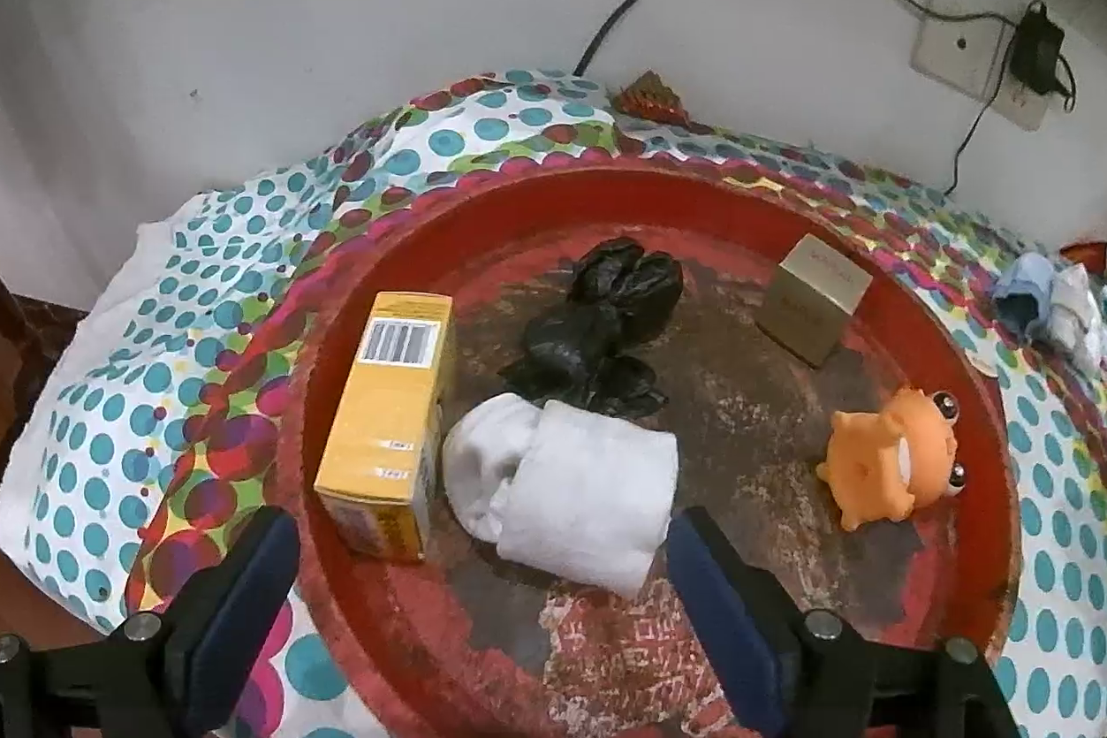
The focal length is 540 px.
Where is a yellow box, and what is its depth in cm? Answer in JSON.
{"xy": [375, 483], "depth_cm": 15.3}
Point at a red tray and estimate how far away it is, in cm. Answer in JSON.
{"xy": [575, 711], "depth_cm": 15.3}
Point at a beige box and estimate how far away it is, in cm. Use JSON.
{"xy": [816, 292], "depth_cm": 22.1}
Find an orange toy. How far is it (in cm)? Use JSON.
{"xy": [890, 463], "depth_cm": 16.1}
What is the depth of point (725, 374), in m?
0.244
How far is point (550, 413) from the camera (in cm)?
17.2
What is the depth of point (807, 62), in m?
0.348
